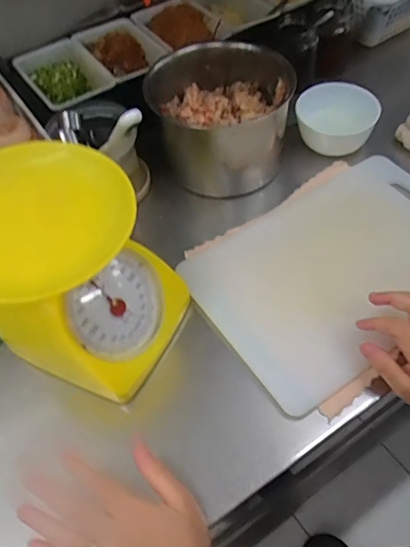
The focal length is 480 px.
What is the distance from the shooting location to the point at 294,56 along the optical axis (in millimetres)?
710

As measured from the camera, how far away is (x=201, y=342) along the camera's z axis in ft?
1.940

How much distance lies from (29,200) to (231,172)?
27.1cm

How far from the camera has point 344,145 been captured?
62.2cm

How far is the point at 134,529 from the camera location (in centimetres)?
35.2

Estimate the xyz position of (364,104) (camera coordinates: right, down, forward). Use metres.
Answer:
(0.213, -0.223, 0.641)

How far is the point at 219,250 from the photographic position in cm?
54.9

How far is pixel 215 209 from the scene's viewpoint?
2.122 ft

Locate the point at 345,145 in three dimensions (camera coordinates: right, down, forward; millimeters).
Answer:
(183, -165, 621)

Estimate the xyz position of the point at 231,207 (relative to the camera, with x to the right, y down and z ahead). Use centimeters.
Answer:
(3.6, -8.7, 64.3)

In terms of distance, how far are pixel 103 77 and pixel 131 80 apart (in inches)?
1.83

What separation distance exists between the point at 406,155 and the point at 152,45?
38.3 centimetres

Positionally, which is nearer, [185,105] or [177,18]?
[185,105]

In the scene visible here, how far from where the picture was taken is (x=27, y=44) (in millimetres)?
703

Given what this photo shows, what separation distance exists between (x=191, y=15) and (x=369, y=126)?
313 mm

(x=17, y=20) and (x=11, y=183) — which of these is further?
(x=17, y=20)

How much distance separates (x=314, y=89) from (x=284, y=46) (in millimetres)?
117

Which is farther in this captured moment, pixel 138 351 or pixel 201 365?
pixel 201 365

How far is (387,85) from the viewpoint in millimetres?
879

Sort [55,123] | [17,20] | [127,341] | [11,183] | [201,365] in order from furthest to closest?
[17,20] → [201,365] → [55,123] → [127,341] → [11,183]

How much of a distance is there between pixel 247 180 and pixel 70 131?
0.715 ft

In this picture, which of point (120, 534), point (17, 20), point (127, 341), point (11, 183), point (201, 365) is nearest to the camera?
point (120, 534)

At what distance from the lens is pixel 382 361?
44.5cm
